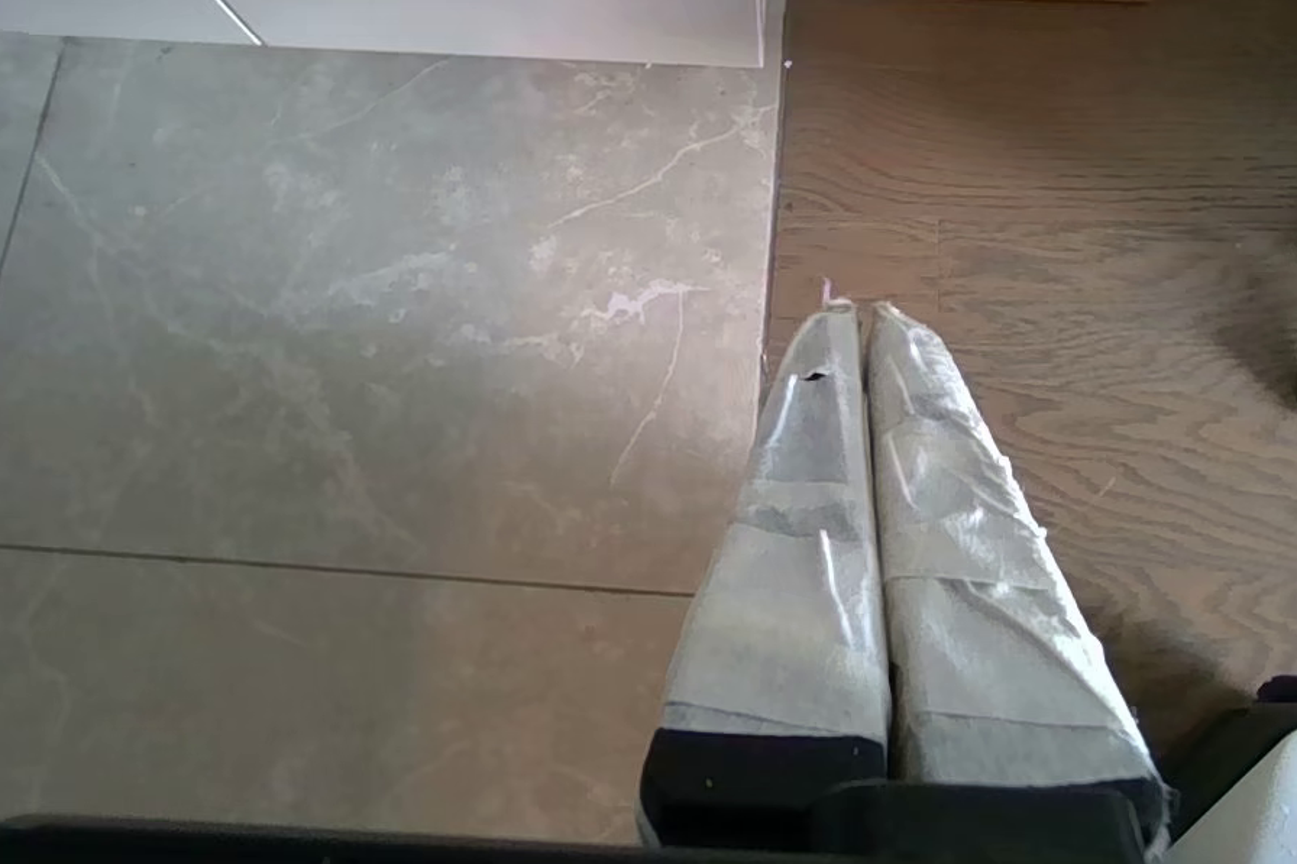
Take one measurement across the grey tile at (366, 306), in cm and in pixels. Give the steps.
Actual size ≈ 60.0 cm
Endpoints: (4, 283), (759, 332)
Apparent size = √((759 − 4)² + (332 − 283)²) = 757 px
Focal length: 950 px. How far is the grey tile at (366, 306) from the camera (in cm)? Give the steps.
Distance = focal length × actual size ÷ apparent size = 950 × 60.0 ÷ 757 = 75.3 cm
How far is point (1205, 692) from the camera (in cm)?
65.2
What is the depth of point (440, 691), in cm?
65.2
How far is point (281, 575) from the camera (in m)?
0.674
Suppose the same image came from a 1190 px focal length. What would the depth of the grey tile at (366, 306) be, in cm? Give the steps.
Distance = focal length × actual size ÷ apparent size = 1190 × 60.0 ÷ 757 = 94.3 cm
